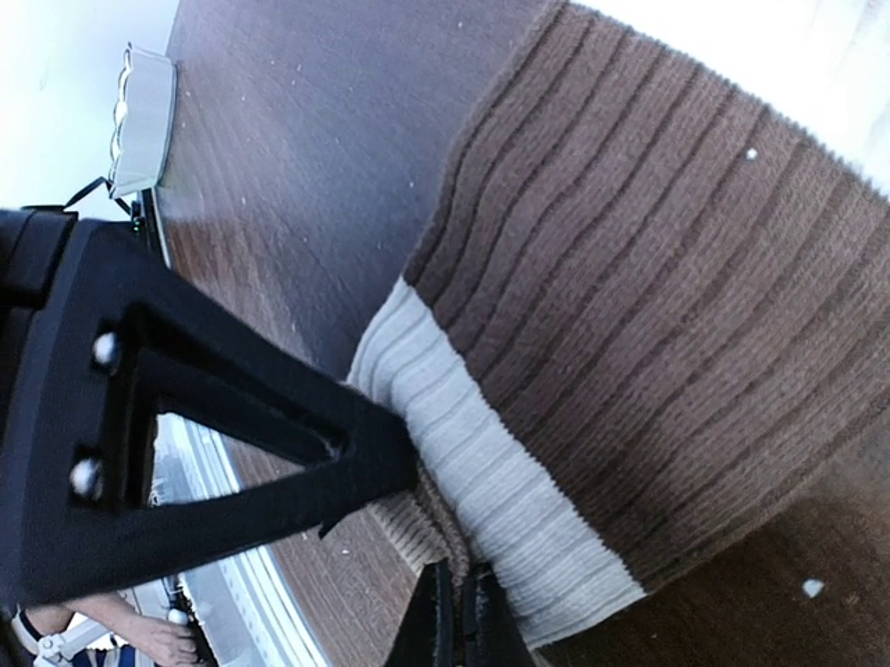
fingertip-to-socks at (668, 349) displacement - 28 mm right, 61 mm up, 9 mm back
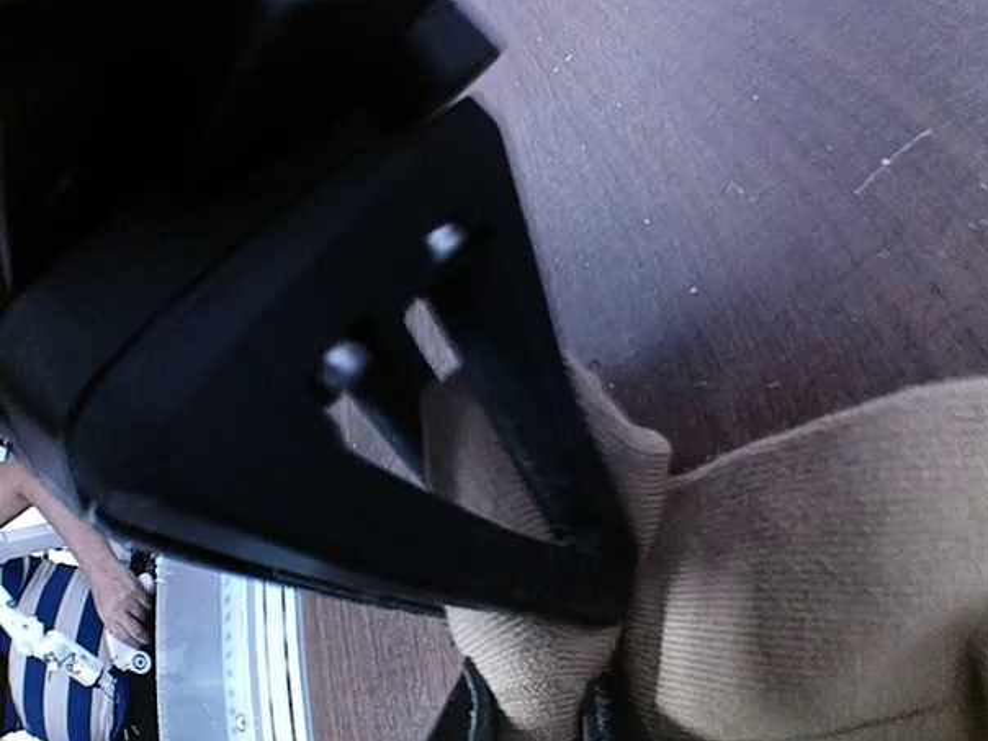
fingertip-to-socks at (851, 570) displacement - 42 mm right, 38 mm up, 14 mm back
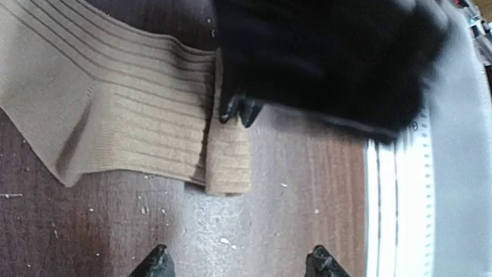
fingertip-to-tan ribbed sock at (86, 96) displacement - 78 mm left, 40 mm up, 58 mm forward
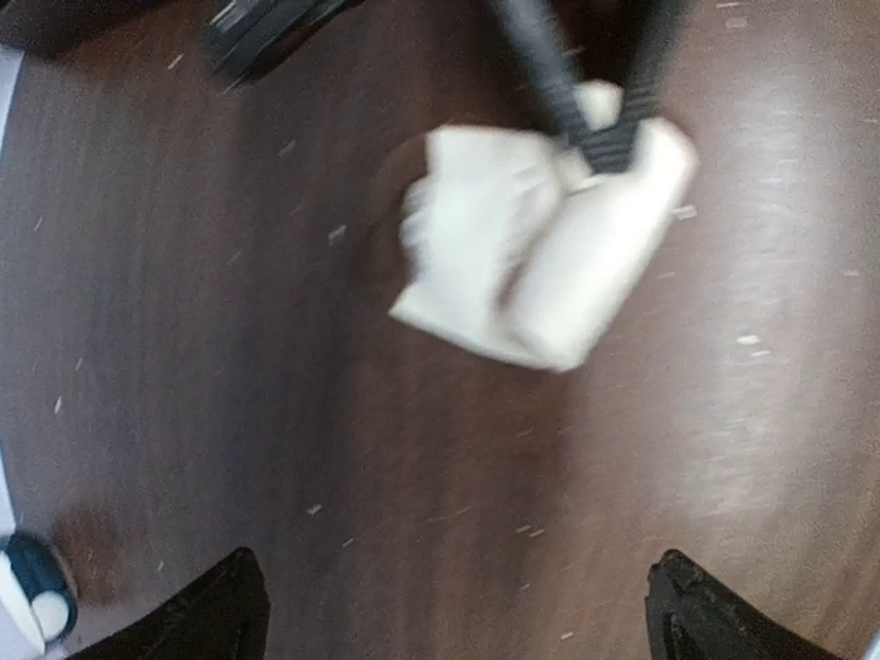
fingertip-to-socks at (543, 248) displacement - 26 mm right, 57 mm up, 74 mm forward
